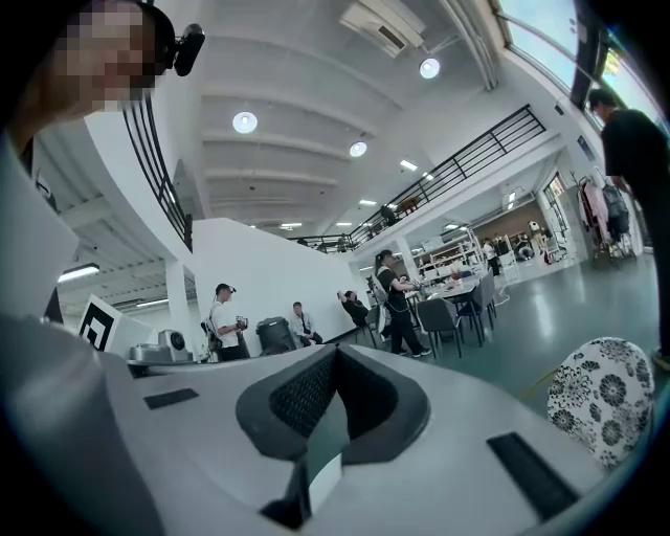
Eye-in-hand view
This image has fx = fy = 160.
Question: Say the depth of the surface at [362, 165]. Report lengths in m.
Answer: Roughly 4.719 m

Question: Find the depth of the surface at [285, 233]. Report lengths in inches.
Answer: Roughly 241.8 in

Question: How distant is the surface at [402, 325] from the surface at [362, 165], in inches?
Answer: Roughly 196.4 in

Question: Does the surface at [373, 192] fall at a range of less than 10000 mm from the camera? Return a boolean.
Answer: True

